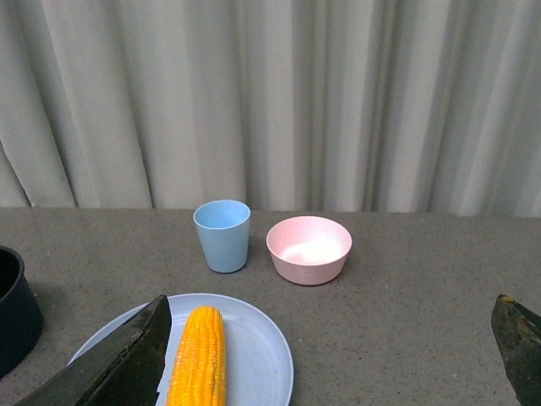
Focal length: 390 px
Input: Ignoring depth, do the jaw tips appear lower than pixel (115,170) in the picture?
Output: yes
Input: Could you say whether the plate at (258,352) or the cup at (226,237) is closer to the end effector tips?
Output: plate
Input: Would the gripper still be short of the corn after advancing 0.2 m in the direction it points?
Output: no
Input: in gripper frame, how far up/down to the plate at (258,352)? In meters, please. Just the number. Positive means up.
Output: -0.268
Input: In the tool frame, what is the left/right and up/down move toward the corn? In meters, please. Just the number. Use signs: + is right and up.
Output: -0.088, -0.228
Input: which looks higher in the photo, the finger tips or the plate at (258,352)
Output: the finger tips
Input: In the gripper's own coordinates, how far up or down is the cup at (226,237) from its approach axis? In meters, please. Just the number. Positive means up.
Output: -0.210
